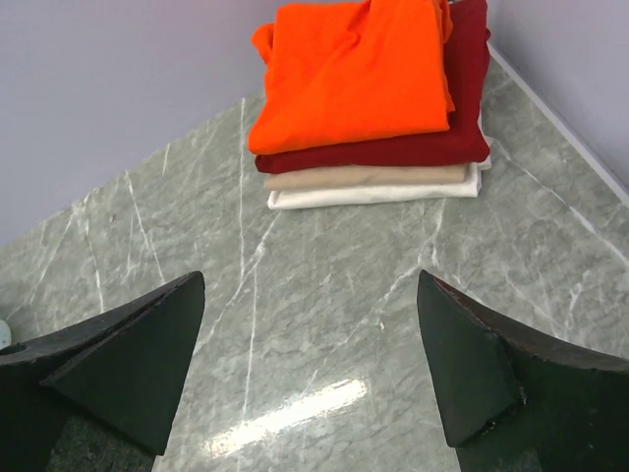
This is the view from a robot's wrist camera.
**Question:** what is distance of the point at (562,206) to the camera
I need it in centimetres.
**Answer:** Relative to the camera, the point at (562,206) sits at a depth of 38.2 centimetres.

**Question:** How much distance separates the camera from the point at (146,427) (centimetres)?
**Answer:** The point at (146,427) lies at roughly 10.3 centimetres from the camera.

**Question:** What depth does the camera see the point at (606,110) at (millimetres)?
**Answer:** From the lens, the point at (606,110) is about 366 millimetres away.

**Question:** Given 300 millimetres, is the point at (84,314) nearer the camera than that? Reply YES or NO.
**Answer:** NO

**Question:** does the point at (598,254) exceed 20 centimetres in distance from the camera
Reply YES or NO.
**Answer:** YES

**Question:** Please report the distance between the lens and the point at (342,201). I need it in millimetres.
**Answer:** The distance from the camera to the point at (342,201) is 458 millimetres.

